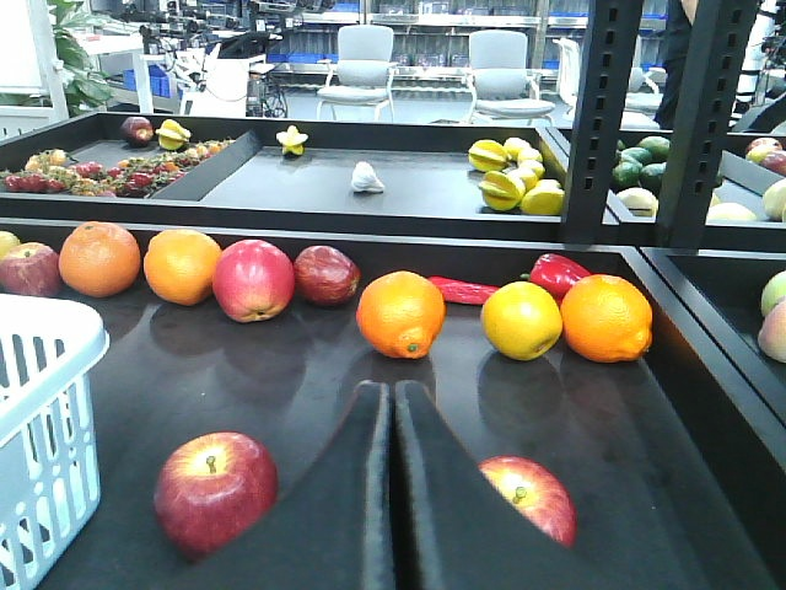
Query: What's the approach-axis offset to the dark apple located at (216, 486) from the fingertips?
Result: 20.8 centimetres.
Query: how far from the basket located at (53, 338) are the gripper tips right now
Result: 38.6 centimetres.
Query: By how much, and which way, is the dark apple located at (216, 486) off to the side of the gripper?
Result: 10.9 centimetres left.
Query: In the tool frame, what's the up-or-down component of the offset to the dark apple located at (216, 486) from the tool axis?
Result: 18.8 centimetres down.
